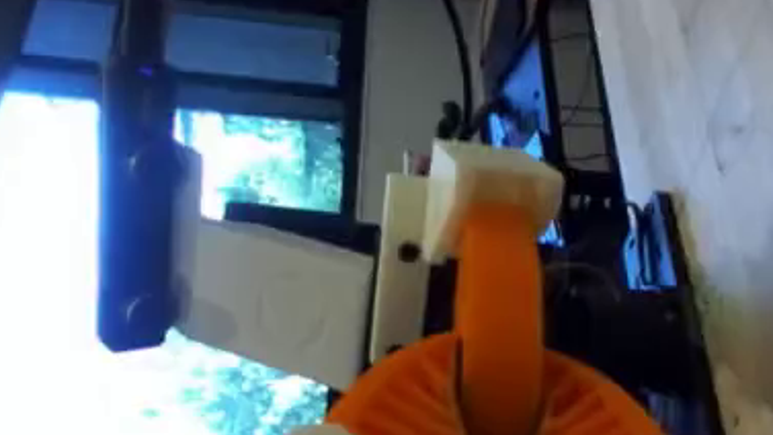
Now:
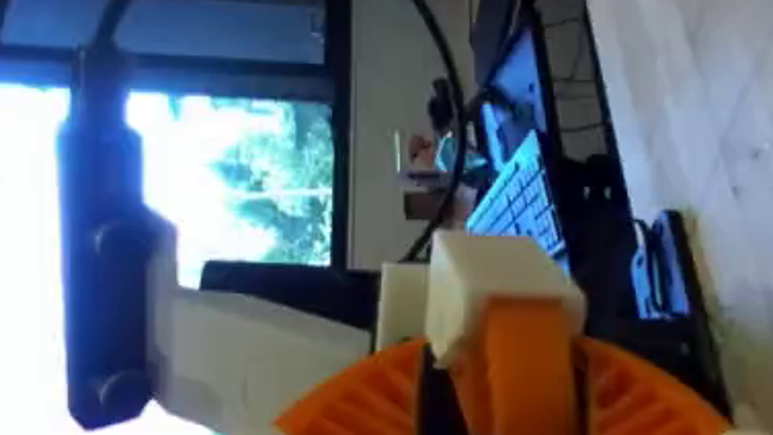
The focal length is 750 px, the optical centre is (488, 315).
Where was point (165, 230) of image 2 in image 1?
[193, 158]
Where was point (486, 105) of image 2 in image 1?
[494, 116]
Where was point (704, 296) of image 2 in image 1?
[689, 269]
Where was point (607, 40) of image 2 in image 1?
[609, 42]
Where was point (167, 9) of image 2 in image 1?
[187, 27]
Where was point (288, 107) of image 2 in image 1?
[298, 134]
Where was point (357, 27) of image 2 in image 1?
[371, 51]
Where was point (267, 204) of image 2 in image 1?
hidden
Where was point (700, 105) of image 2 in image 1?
[691, 92]
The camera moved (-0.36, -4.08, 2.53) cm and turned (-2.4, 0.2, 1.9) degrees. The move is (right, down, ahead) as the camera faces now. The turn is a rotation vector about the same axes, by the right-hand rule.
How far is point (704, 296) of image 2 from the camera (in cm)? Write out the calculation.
In image 1: (689, 269)
Lens distortion: small
Corrected for the turn = (689, 269) rotated by (2.4, -0.2, -1.9) degrees = (685, 231)
Disparity in y = 231 - 296 = -65 px
Pixels from centre = 231 - 315 = -84 px
Depth = (focal length · move down - pixels from centre · move ahead) / disparity = (750 · (-4.08) - (-84) · 2.53) / (-65) = (-3060 - (-212.52)) / (-65) = -2847.48 / (-65) = 43.8 cm
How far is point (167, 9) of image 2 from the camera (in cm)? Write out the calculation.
In image 1: (187, 27)
Lens distortion: small
Corrected for the turn = (187, 27) rotated by (2.4, -0.2, -1.9) degrees = (169, 0)
Disparity in y = 0 - 9 = -9 px, too small to triangulate
Estimated depth ≈ 296.7 cm
